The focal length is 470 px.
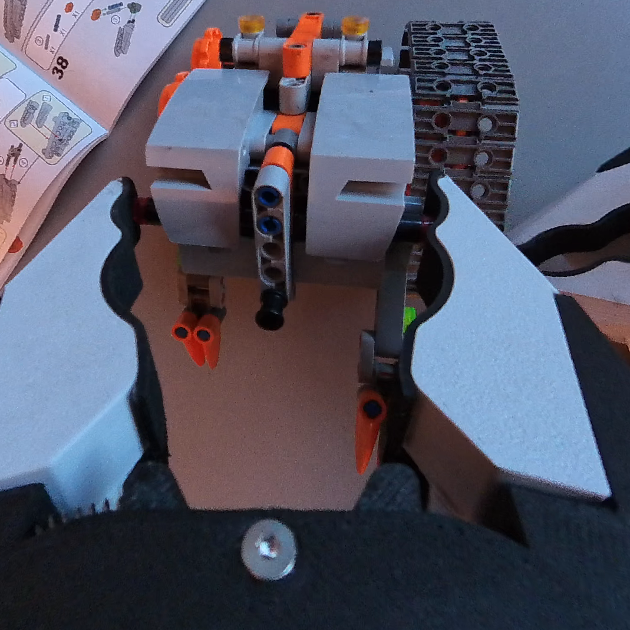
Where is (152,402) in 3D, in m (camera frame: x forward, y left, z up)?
(0.079, 0.026, -0.013)

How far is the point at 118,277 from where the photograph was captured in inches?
3.79

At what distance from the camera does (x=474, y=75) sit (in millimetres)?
170

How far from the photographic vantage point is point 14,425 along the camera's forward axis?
0.225ft

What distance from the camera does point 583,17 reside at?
0.747ft

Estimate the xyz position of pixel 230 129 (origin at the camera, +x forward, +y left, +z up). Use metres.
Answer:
(0.108, 0.021, 0.046)

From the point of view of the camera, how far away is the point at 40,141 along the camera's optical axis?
0.769 feet

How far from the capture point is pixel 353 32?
0.12 metres

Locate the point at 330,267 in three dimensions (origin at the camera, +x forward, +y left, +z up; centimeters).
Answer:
(13.6, -0.4, 1.5)

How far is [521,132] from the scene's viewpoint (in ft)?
0.80

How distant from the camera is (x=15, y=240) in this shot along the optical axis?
26.0 cm

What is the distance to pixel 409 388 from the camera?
0.08 metres
